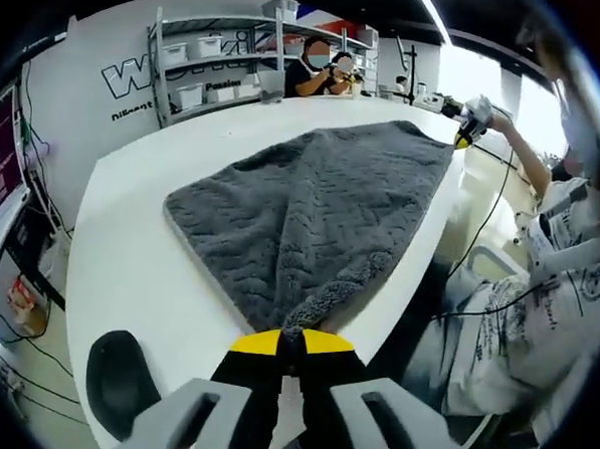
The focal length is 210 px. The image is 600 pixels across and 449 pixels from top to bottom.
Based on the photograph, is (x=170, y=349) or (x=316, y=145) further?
(x=316, y=145)

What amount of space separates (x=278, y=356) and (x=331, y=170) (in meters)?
0.271

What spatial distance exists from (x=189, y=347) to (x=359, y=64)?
15.921 ft

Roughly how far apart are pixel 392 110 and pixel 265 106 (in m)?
0.705

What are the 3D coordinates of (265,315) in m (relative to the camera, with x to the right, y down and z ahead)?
(-0.023, 0.063, 0.135)

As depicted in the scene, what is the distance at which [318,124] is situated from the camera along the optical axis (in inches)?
24.06

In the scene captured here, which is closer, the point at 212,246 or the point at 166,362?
the point at 166,362

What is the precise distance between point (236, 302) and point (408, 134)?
635mm

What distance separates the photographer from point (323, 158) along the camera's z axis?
0.331m

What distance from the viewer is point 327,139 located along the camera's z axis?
14.85 inches

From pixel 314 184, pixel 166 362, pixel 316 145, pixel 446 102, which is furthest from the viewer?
pixel 446 102

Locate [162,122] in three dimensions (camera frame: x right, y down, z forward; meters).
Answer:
(-1.617, -1.233, 1.908)

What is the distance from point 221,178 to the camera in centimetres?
31.2

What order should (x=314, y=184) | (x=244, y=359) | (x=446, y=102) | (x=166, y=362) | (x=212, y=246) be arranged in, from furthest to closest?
(x=446, y=102) > (x=314, y=184) > (x=212, y=246) > (x=166, y=362) > (x=244, y=359)

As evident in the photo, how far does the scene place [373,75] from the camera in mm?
3825

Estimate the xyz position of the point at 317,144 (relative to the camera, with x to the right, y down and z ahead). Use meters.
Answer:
(0.030, -0.140, 0.351)

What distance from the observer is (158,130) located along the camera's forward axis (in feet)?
6.516

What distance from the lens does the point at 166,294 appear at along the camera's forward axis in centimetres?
16.2

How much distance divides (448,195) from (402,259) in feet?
0.655

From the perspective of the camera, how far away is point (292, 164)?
32.9 centimetres

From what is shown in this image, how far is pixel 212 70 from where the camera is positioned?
2.099 metres

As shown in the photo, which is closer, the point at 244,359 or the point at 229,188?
the point at 244,359

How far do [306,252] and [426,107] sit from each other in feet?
11.885
